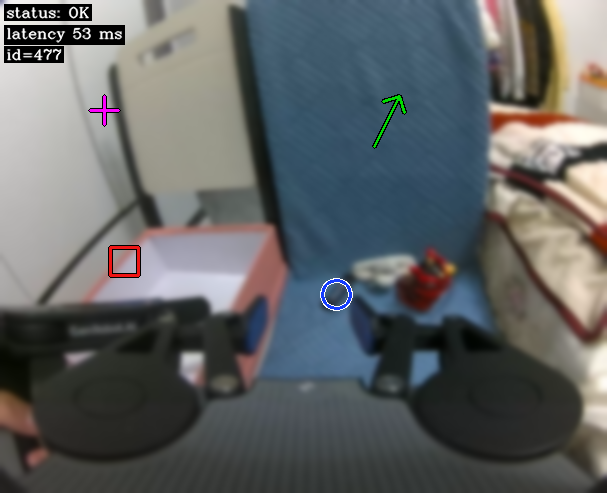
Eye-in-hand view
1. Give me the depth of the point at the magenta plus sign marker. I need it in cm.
From the lens, the point at the magenta plus sign marker is about 53.6 cm away.
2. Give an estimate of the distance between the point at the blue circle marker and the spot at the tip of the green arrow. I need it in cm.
The segment joining the point at the blue circle marker and the spot at the tip of the green arrow has a length of 32.6 cm.
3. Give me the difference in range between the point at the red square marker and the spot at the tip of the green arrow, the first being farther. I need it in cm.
The distance from the camera to the point at the red square marker exceeds that to the spot at the tip of the green arrow by 11.9 cm.
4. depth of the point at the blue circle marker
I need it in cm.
The depth of the point at the blue circle marker is 45.9 cm.
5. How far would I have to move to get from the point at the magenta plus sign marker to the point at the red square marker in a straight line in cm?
The distance from the point at the magenta plus sign marker to the point at the red square marker is 41.0 cm.
